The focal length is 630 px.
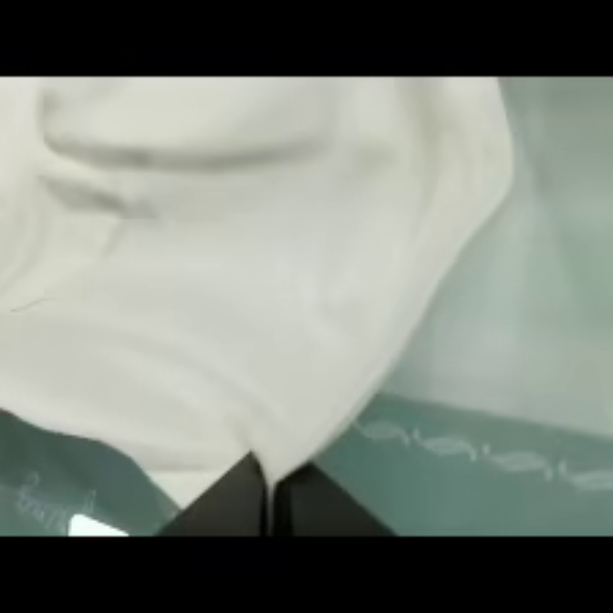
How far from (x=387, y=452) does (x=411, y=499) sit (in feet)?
0.09

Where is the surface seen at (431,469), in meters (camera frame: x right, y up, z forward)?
(0.083, -0.065, 0.315)

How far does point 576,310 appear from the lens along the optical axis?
26.4 centimetres

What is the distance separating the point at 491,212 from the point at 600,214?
1.65 inches

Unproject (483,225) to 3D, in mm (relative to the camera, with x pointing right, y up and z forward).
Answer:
(95, 51, 276)

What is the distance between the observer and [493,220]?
10.78 inches

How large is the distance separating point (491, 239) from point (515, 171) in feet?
0.10

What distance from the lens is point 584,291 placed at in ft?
0.85

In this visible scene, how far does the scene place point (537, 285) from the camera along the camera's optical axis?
0.27m

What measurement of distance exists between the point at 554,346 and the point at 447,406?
5.7 cm

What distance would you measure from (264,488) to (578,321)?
0.17 m

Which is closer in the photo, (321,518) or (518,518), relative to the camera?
(321,518)

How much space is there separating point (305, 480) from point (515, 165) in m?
0.18

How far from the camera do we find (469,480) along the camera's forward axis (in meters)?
0.30

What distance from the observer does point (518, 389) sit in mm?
284

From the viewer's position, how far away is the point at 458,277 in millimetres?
287

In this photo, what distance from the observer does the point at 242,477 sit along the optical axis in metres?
0.17

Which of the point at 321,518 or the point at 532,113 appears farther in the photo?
the point at 532,113

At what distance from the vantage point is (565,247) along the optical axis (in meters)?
0.26

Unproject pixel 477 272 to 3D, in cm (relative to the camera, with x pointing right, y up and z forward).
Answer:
(9.5, 3.1, 28.3)
